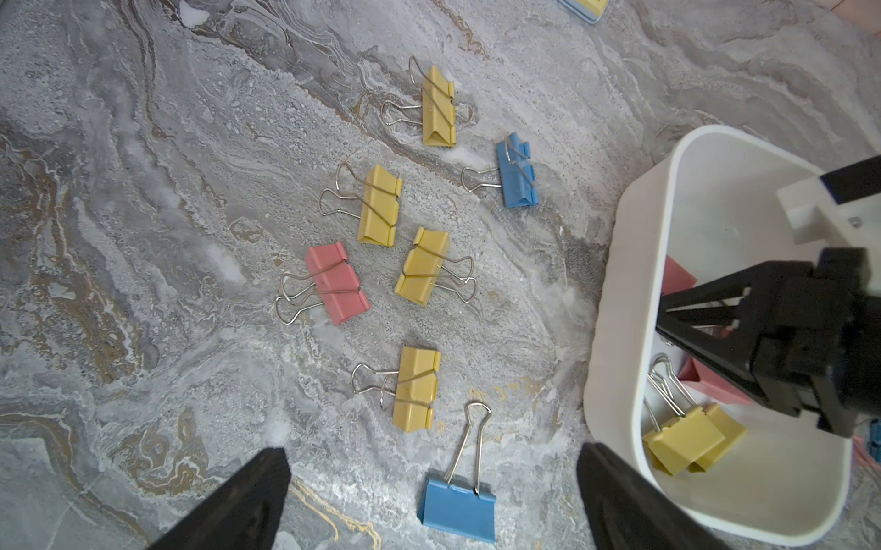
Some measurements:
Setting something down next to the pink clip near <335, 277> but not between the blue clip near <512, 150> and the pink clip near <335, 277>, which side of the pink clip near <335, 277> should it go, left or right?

left

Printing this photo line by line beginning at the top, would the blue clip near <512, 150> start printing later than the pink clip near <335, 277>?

no

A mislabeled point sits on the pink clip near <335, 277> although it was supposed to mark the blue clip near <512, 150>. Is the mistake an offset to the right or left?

left

